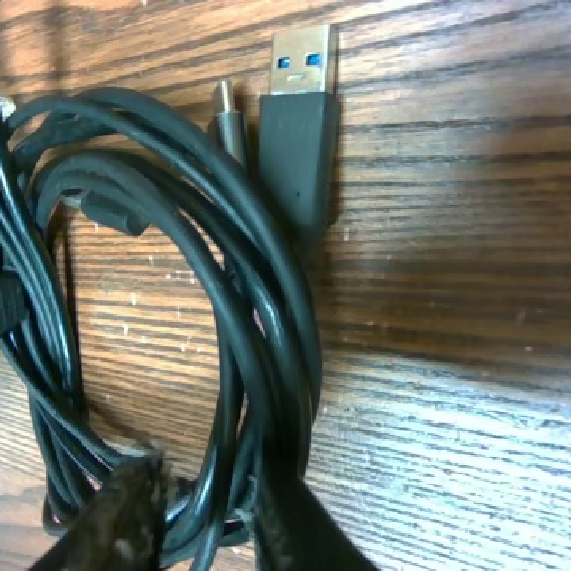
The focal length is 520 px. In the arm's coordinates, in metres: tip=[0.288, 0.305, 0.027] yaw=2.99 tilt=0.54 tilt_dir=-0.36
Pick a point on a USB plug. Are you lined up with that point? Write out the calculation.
USB plug: at (300, 108)
Where the gripper would land: (250, 433)
Error right in the picture ≈ 0.000 m
Error up in the picture ≈ 0.064 m
Picture right, in the arm's axes = (cos(yaw), sin(yaw)) = (cos(2.99), sin(2.99)) = (-0.989, 0.151)
Picture up, in the arm's axes = (-sin(yaw), cos(yaw)) = (-0.151, -0.989)
Move = error right × picture right + error up × picture up = 0.000 × (-0.989, 0.151) + 0.064 × (-0.151, -0.989) = (-0.010, -0.063) m
New position = tip + move = (0.288, 0.305) + (-0.010, -0.063) = (0.278, 0.242) m
Distance to move = √((-0.010)² + (-0.063)²) = 0.064 m
Lined up (within 0.02 m)? 0.064 ≥ 0.02, so no
